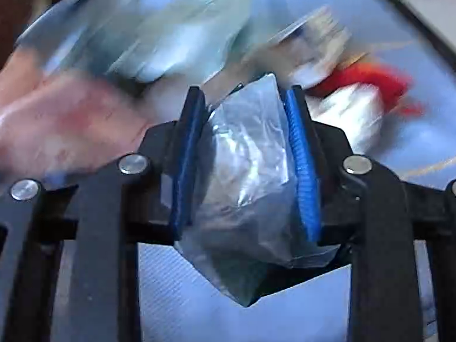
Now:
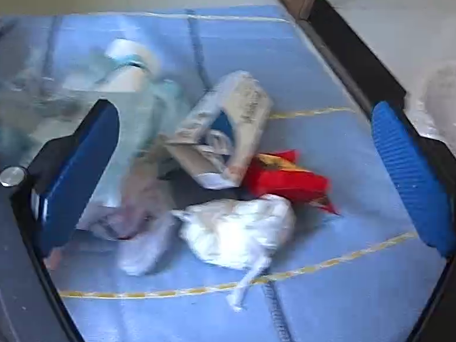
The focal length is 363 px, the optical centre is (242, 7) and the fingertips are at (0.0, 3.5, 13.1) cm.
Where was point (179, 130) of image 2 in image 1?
[272, 38]
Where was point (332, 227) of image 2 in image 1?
[418, 133]
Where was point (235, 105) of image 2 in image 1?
[319, 25]
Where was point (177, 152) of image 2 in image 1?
[270, 58]
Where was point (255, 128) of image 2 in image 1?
[339, 43]
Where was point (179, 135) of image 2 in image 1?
[273, 40]
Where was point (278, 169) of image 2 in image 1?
[364, 65]
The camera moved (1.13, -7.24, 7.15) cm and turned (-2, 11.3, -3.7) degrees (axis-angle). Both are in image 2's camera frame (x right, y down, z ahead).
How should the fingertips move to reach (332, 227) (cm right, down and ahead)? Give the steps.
Same point in image 1: (418, 133)
Lens distortion: too large to triangulate
Depth by eye ≈ 24.3 cm
Right of the camera ≈ 7.1 cm
Down from the camera ≈ 17.5 cm
From the fingertips = (right, down, depth) - fingertips = (7.1, 17.5, 24.3) - (0.0, 3.5, 13.1) = (7.1, 14.0, 11.2) cm
Would the fingertips close on that exact spot? no
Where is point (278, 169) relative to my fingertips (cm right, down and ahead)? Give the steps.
Same point in image 1: (364, 65)
Lens distortion: too large to triangulate
Depth by eye ≈ 22.2 cm
Right of the camera ≈ 2.3 cm
Down from the camera ≈ 10.7 cm
From the fingertips = (right, down, depth) - fingertips = (2.3, 10.7, 22.2) - (0.0, 3.5, 13.1) = (2.3, 7.2, 9.1) cm
Would the fingertips close on that exact spot? no
